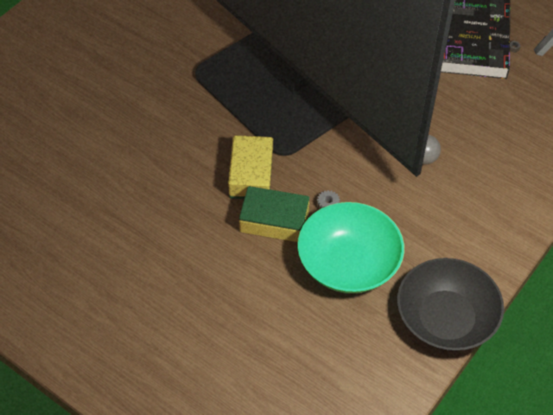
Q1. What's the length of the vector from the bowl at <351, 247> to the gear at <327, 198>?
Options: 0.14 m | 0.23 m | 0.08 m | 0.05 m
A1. 0.08 m

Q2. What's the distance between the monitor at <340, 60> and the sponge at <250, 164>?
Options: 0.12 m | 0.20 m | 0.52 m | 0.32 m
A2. 0.20 m

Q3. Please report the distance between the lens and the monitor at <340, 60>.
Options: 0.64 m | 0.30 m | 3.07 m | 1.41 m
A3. 1.41 m

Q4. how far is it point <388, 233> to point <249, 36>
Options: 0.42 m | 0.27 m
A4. 0.42 m

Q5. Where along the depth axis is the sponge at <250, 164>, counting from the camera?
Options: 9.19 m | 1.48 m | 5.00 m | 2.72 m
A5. 1.48 m

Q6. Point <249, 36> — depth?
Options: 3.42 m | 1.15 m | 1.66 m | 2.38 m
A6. 1.66 m

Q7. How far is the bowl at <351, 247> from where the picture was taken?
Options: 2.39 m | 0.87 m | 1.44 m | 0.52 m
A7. 1.44 m

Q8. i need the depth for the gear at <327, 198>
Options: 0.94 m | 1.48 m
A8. 1.48 m

